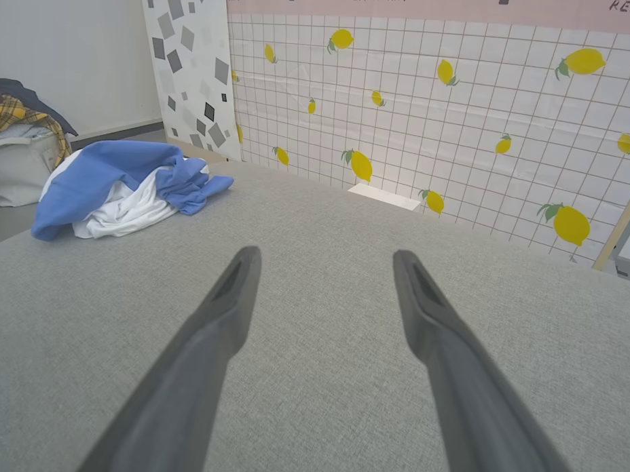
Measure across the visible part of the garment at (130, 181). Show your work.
Real span ≈ 11.3 cm
Endpoints: (128, 141), (133, 230)
Apparent span = √((133 − 128)² + (230 − 141)²) = 89 px
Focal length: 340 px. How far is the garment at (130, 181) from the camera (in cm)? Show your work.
Depth = focal length × real span / apparent span = 340 × 11.3 / 89 = 43.2 cm
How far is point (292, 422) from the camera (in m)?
0.234
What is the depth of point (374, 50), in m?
0.917
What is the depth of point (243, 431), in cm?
23.1
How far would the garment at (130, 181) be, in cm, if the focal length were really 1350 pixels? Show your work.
Depth = focal length × real span / apparent span = 1350 × 11.3 / 89 = 171.4 cm
